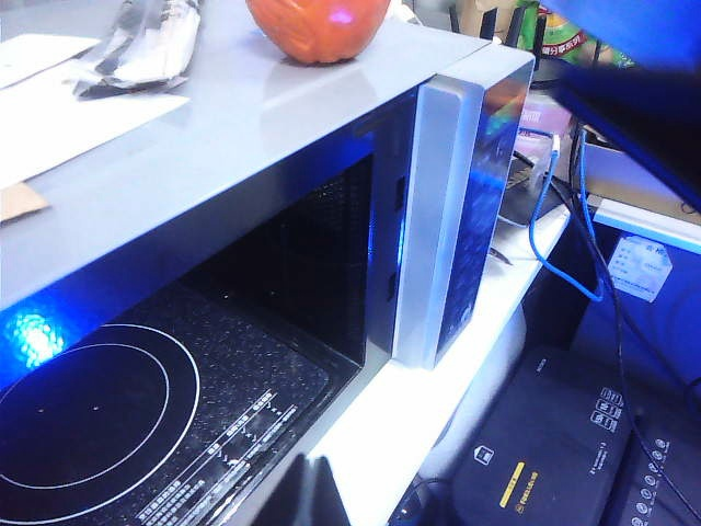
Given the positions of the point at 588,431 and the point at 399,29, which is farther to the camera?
the point at 588,431

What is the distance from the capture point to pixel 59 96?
22.1cm

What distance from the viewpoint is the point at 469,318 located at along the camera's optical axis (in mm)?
445

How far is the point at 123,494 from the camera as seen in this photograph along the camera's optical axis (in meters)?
0.30

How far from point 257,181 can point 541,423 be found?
0.63m

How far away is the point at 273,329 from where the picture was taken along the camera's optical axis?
40.3 cm

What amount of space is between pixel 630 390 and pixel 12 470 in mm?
752

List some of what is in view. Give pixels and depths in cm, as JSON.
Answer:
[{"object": "orange", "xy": [319, 22], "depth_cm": 23.9}]

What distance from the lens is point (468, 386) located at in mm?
423

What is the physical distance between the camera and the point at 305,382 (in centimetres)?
36.8

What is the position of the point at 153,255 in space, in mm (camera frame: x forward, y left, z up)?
(161, 67, 3)

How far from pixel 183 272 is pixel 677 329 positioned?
711 mm

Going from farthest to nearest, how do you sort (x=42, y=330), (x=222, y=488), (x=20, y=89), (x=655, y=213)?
(x=655, y=213) → (x=222, y=488) → (x=20, y=89) → (x=42, y=330)

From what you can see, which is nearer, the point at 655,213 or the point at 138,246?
the point at 138,246

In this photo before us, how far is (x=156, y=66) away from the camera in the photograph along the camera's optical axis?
0.778 ft

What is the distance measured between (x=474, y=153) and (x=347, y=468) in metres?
0.23

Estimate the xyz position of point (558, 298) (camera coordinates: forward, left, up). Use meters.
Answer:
(0.764, -0.304, -0.053)

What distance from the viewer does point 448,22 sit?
108.2 centimetres
